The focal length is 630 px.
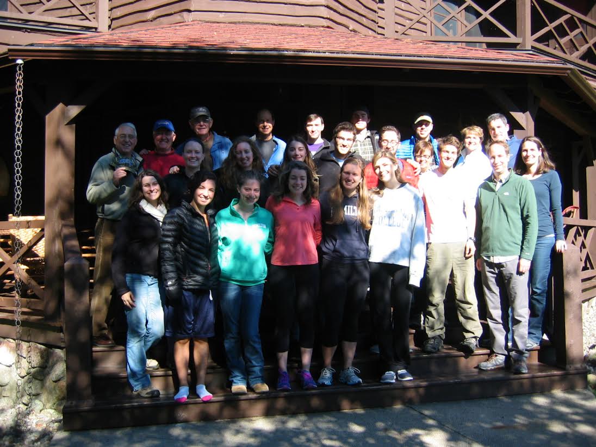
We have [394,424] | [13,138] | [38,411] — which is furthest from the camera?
[13,138]

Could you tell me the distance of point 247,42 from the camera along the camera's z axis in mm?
7020

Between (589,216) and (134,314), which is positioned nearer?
(134,314)

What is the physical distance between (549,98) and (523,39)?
38.7 inches

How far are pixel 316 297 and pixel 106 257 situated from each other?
1.95 meters

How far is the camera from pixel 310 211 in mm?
5211

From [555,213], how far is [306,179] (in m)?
2.54

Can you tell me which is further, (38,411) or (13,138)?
(13,138)

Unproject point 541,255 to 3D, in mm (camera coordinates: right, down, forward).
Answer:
(2280, 303, 5930)

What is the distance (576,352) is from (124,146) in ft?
14.9

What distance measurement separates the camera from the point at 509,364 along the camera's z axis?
19.0ft

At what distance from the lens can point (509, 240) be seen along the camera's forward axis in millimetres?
5680

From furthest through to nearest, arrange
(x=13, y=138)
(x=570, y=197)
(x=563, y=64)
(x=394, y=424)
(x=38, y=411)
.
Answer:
(x=570, y=197), (x=13, y=138), (x=563, y=64), (x=38, y=411), (x=394, y=424)

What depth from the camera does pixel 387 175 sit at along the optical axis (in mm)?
5465

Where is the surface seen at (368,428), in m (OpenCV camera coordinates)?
(0.54, 1.56, 4.82)

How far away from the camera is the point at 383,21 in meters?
10.6

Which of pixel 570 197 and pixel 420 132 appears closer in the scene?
pixel 420 132

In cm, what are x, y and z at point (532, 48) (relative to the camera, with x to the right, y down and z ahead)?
(371, -277, 1002)

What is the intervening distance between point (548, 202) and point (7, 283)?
6605mm

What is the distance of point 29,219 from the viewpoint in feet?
21.5

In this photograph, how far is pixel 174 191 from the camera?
5457 mm

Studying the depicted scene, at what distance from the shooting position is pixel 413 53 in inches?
275

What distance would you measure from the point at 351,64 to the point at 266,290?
2.72 meters
